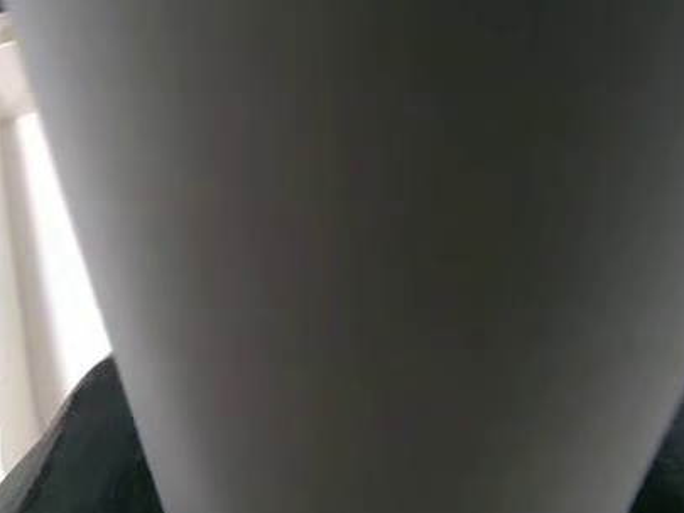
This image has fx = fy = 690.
1. closest to cam between point x=360, y=189 and point x=81, y=387? Reply in plain English.
Closer: point x=360, y=189
2. how far away is point x=81, y=387 from point x=186, y=230
A rough figure will do. Reply in plain English.
I'd say 30 mm.
3. From this vantage point, how far off is point x=157, y=127? A rough figure will do. Reply in plain English.
Estimated at 46 mm.
4. From the camera, how far is point x=250, y=294? A rough figure will do. Reply in plain English.
50 mm or so.
5. At what distance from the camera does point x=186, y=230 appear? A rough figure will do. Reply in plain English.
I'd say 49 mm.
6. need distance point x=250, y=294 to point x=157, y=127
A rough figure will do. Reply in plain English.
Just about 14 mm.
